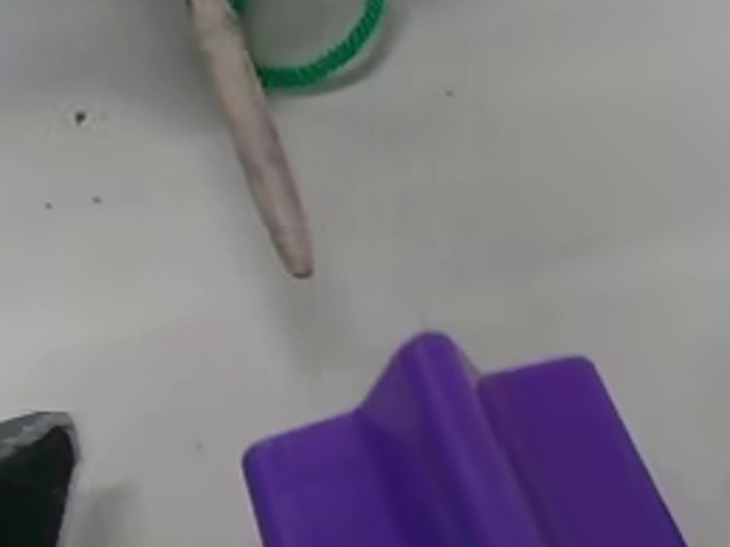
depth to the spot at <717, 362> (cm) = 11.8
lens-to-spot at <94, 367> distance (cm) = 11.9
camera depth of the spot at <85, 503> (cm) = 10.9
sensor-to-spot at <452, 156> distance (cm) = 13.7
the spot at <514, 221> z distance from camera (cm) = 13.1
